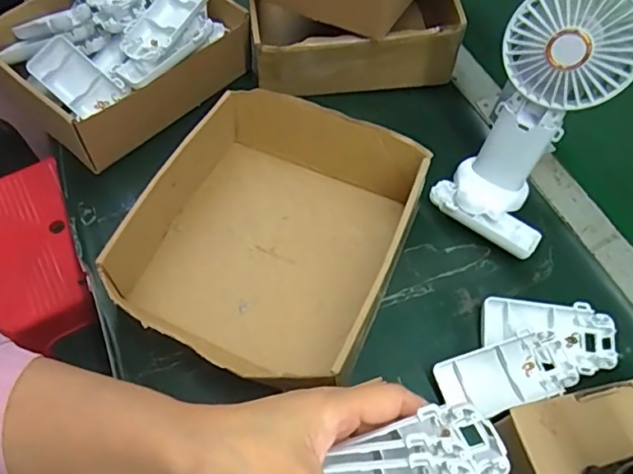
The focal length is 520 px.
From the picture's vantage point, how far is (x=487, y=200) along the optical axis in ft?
1.516

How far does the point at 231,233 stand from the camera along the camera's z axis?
450mm

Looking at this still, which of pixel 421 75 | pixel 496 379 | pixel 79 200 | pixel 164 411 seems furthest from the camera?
pixel 421 75

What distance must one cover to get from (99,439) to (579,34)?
38.9 centimetres

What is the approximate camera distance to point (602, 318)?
0.415 meters

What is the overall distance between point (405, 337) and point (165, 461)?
22.4 cm

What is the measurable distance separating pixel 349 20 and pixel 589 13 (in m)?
0.198

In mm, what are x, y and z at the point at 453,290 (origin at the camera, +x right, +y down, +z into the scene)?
(110, 44, 435)

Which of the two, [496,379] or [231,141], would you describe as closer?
[496,379]

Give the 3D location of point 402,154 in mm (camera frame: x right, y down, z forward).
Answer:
(70, -69, 439)

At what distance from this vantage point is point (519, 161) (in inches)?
17.44

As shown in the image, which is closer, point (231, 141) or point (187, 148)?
point (187, 148)

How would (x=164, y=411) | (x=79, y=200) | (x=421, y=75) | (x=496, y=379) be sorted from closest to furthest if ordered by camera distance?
(x=164, y=411) < (x=496, y=379) < (x=79, y=200) < (x=421, y=75)

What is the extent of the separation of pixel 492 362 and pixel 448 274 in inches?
3.19

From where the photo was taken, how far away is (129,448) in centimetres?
25.4

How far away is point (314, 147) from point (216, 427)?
29.2cm

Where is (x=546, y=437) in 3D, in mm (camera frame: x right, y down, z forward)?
(140, 123, 333)

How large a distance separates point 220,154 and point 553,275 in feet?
1.010

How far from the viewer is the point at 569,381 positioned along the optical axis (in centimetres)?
38.4

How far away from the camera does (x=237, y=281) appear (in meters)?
0.426

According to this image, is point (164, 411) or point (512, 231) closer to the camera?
point (164, 411)

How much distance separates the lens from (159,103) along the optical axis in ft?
1.545

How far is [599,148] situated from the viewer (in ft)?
1.693
